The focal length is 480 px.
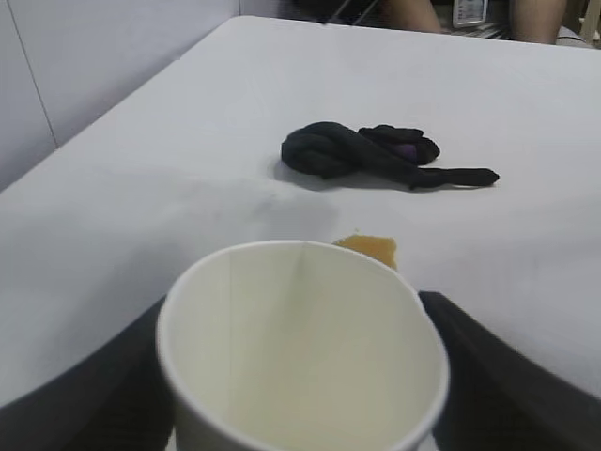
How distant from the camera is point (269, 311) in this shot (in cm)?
13.5

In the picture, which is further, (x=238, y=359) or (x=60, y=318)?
(x=60, y=318)

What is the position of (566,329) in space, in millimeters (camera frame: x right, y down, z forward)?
(139, 62, 261)

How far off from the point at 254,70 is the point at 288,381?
413 millimetres

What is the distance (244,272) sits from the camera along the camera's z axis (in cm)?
13.2

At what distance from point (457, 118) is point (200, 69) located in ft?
0.86

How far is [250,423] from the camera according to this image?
13.8 centimetres

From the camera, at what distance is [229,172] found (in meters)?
0.37

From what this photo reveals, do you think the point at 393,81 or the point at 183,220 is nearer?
the point at 183,220

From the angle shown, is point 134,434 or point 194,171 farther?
point 194,171

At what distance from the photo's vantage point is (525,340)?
0.835ft

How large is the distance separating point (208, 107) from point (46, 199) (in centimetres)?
16.1

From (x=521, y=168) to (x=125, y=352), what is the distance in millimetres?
346

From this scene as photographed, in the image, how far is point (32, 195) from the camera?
34.6 cm

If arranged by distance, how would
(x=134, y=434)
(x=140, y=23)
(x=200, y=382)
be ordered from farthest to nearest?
(x=140, y=23), (x=200, y=382), (x=134, y=434)

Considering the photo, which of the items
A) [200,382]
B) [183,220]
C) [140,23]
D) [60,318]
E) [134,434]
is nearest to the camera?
[134,434]

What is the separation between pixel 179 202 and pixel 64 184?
0.09 meters

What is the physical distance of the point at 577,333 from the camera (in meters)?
0.26

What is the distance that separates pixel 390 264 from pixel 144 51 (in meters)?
0.35

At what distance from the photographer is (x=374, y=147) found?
0.34 meters

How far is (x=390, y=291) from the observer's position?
0.12 m

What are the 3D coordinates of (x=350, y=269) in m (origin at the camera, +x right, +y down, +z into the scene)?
(0.012, 0.015, 0.130)

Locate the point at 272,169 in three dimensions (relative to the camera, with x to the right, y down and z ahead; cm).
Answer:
(-2.5, -3.3, 36.7)
